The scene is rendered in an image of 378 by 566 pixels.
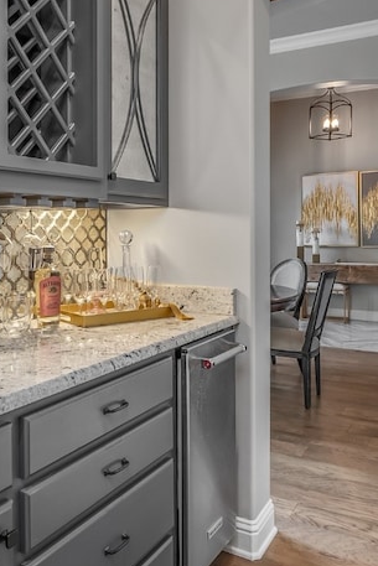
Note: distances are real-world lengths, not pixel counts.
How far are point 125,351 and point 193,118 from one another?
118 centimetres

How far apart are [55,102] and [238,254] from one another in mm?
960

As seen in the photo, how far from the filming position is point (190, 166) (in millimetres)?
2405

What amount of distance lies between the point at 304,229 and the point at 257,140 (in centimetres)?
605

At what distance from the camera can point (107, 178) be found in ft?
6.55

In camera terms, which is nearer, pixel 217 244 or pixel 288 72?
pixel 217 244

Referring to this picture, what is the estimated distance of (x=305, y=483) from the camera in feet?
10.0

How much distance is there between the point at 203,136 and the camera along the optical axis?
2.37 meters

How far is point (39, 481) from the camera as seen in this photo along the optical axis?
1.32m

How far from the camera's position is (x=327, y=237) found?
805 centimetres

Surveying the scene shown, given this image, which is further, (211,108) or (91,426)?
(211,108)

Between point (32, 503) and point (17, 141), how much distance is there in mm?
942

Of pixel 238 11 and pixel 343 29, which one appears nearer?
pixel 238 11

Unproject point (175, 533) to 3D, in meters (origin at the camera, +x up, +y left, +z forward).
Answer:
(-0.80, 0.05, 1.95)

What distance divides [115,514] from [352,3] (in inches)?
196

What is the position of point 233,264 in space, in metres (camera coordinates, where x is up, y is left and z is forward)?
(0.08, -0.18, 2.34)

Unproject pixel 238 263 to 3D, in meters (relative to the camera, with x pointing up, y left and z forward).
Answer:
(0.09, -0.20, 2.33)

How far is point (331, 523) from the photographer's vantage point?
268 centimetres

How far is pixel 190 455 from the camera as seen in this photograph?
196 cm

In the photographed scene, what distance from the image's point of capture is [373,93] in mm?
7742

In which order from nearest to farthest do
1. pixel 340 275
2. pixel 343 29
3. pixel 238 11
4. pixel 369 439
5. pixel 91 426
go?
pixel 91 426
pixel 238 11
pixel 369 439
pixel 343 29
pixel 340 275

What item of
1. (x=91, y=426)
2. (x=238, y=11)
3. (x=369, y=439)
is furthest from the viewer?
(x=369, y=439)

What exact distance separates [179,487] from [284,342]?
7.85ft
